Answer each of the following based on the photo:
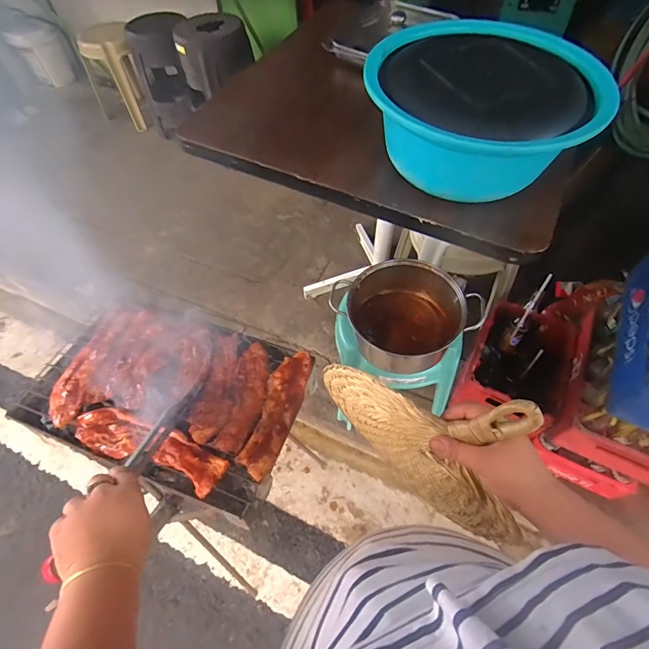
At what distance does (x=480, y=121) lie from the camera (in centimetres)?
58.1

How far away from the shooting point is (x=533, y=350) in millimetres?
1124

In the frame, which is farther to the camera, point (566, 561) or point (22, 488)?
point (22, 488)

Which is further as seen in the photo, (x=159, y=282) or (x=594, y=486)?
(x=159, y=282)

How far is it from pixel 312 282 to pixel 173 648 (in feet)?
4.072

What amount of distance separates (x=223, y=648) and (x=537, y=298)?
133.4cm

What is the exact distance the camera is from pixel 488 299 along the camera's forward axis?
1.270m

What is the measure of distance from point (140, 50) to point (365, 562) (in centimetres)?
238.6

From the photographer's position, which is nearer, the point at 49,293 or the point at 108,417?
the point at 108,417

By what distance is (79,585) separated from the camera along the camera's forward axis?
1.159ft

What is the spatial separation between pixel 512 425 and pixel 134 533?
41.3 centimetres

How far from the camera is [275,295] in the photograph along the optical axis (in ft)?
4.843

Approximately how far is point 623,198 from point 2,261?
2567mm

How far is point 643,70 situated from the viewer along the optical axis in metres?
1.223

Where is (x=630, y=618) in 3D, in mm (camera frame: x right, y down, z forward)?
(160, 154, 199)

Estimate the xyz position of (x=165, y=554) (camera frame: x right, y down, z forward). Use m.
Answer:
(-0.506, 0.733, 1.210)

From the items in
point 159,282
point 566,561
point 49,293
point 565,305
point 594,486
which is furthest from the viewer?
point 49,293

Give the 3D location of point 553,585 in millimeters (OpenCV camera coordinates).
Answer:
(135, 155, 225)

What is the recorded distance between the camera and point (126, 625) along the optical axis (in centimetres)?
34.8

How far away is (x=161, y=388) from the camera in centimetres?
63.0

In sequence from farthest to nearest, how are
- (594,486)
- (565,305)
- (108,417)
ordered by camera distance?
(565,305) > (594,486) > (108,417)

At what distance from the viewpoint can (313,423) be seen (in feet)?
4.724

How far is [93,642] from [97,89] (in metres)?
2.627
